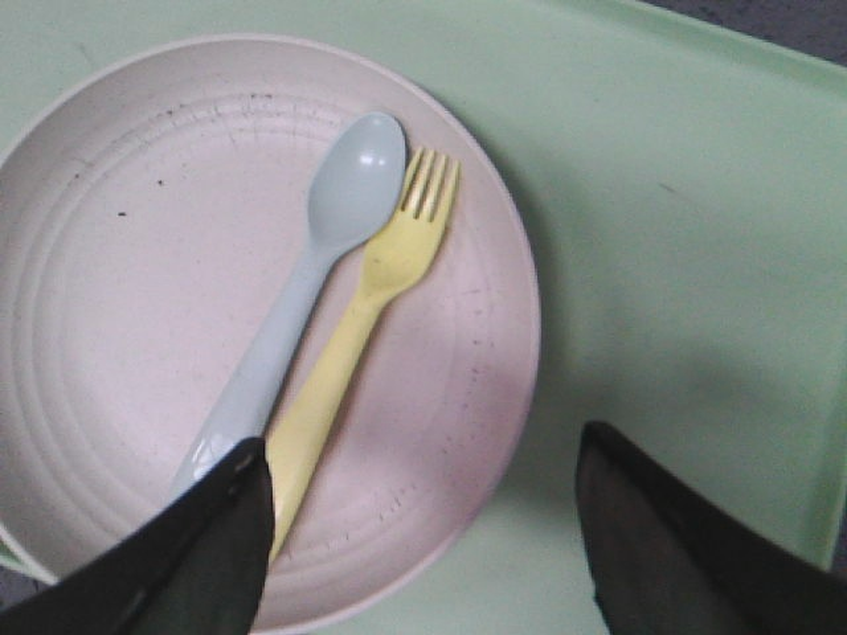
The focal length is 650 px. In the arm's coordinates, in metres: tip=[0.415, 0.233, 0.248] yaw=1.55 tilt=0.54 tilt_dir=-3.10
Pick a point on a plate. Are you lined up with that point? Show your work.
Plate: at (154, 191)
Spot straight below the gripper: (447, 451)
Gap right in the picture ≈ -0.110 m
Gap up in the picture ≈ 0.101 m
Picture right, in the arm's axes = (cos(yaw), sin(yaw)) = (cos(1.55), sin(1.55)) = (0.021, 1.000)
Picture up, in the arm's axes = (-sin(yaw), cos(yaw)) = (-1.000, 0.021)
Move = gap right × picture right + gap up × picture up = -0.110 × (0.021, 1.000) + 0.101 × (-1.000, 0.021) = (-0.103, -0.108) m
Goal = tip + move = (0.415, 0.233) + (-0.103, -0.108) = (0.312, 0.125) m
Length of the move = √((-0.103)² + (-0.108)²) = 0.149 m
Lined up (within 0.02 m)? 0.149 ≥ 0.02, so no
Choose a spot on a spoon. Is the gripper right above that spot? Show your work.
Spoon: at (354, 192)
Spot straight below the gripper: (447, 451)
Gap right in the picture ≈ -0.033 m
Gap up in the picture ≈ 0.097 m
Picture right, in the arm's axes = (cos(yaw), sin(yaw)) = (cos(1.55), sin(1.55)) = (0.021, 1.000)
Picture up, in the arm's axes = (-sin(yaw), cos(yaw)) = (-1.000, 0.021)
Move = gap right × picture right + gap up × picture up = -0.033 × (0.021, 1.000) + 0.097 × (-1.000, 0.021) = (-0.098, -0.031) m
Goal = tip + move = (0.415, 0.233) + (-0.098, -0.031) = (0.317, 0.202) m
Length of the move = √((-0.098)² + (-0.031)²) = 0.103 m
Lined up (within 0.02 m)? 0.103 ≥ 0.02, so no
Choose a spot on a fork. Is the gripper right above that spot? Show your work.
Fork: at (401, 252)
Spot straight below the gripper: (447, 451)
Gap right in the picture ≈ -0.015 m
Gap up in the picture ≈ 0.073 m
Picture right, in the arm's axes = (cos(yaw), sin(yaw)) = (cos(1.55), sin(1.55)) = (0.021, 1.000)
Picture up, in the arm's axes = (-sin(yaw), cos(yaw)) = (-1.000, 0.021)
Move = gap right × picture right + gap up × picture up = -0.015 × (0.021, 1.000) + 0.073 × (-1.000, 0.021) = (-0.073, -0.013) m
Goal = tip + move = (0.415, 0.233) + (-0.073, -0.013) = (0.342, 0.220) m
Length of the move = √((-0.073)² + (-0.013)²) = 0.074 m
Lined up (within 0.02 m)? 0.074 ≥ 0.02, so no
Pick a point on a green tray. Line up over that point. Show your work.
Green tray: at (666, 146)
Spot straight below the gripper: (447, 451)
Gap right in the picture ≈ 0.091 m
Gap up in the picture ≈ 0.117 m
Picture right, in the arm's axes = (cos(yaw), sin(yaw)) = (cos(1.55), sin(1.55)) = (0.021, 1.000)
Picture up, in the arm's axes = (-sin(yaw), cos(yaw)) = (-1.000, 0.021)
Move = gap right × picture right + gap up × picture up = 0.091 × (0.021, 1.000) + 0.117 × (-1.000, 0.021) = (-0.115, 0.093) m
Goal = tip + move = (0.415, 0.233) + (-0.115, 0.093) = (0.300, 0.326) m
Length of the move = √((-0.115)² + 0.093²) = 0.148 m
Already lined up (within 0.02 m)? 0.148 ≥ 0.02, so no
